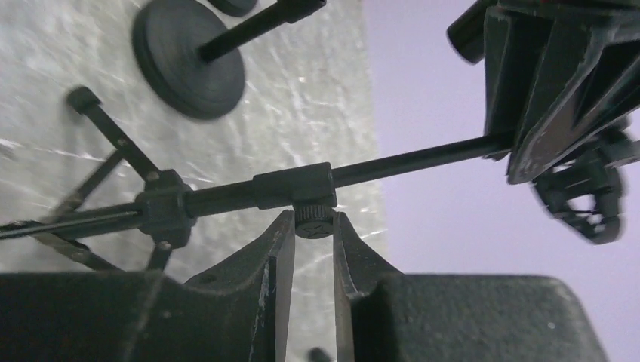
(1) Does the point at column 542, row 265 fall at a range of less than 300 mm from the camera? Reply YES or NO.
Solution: NO
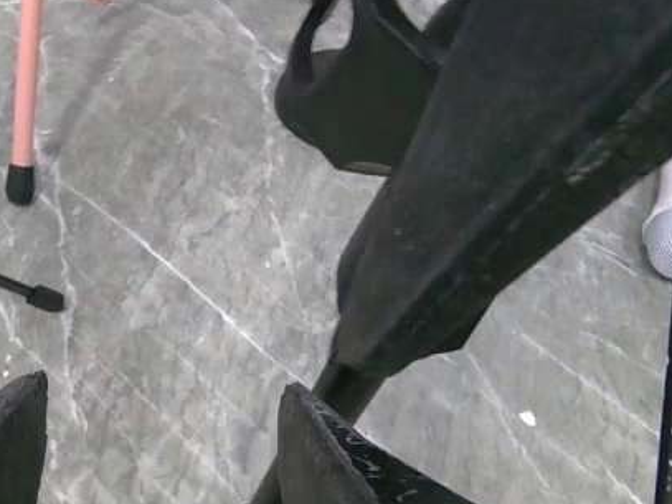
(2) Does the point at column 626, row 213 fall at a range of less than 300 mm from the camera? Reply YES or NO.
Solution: NO
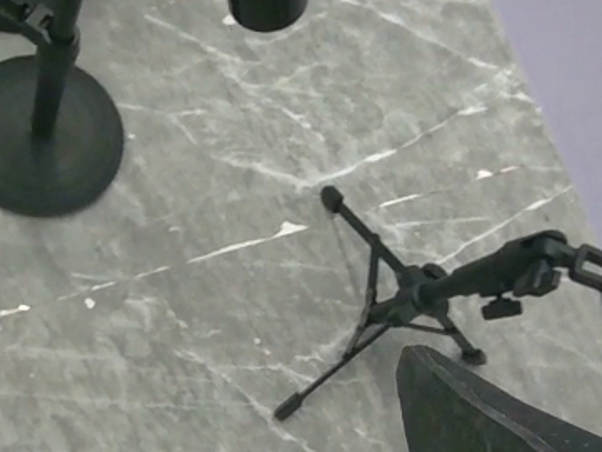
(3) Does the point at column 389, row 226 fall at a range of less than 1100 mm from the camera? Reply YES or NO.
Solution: YES
